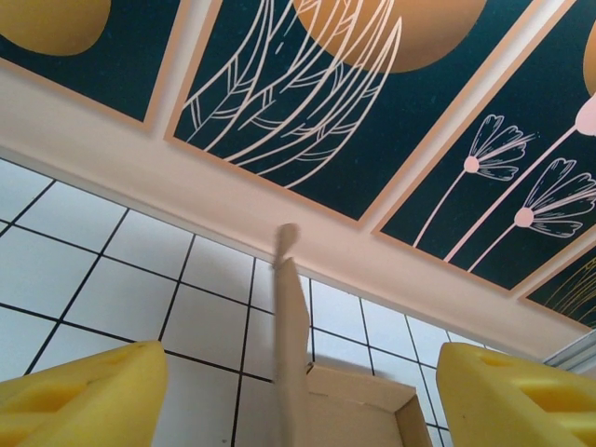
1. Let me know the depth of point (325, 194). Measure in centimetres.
56.4 centimetres.
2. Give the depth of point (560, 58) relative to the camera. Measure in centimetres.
44.8 centimetres.
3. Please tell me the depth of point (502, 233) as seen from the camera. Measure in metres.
0.613 metres.
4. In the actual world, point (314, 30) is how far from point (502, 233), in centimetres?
44.4 centimetres.
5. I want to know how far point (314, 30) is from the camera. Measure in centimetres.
43.0 centimetres.
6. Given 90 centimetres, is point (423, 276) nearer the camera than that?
Yes.
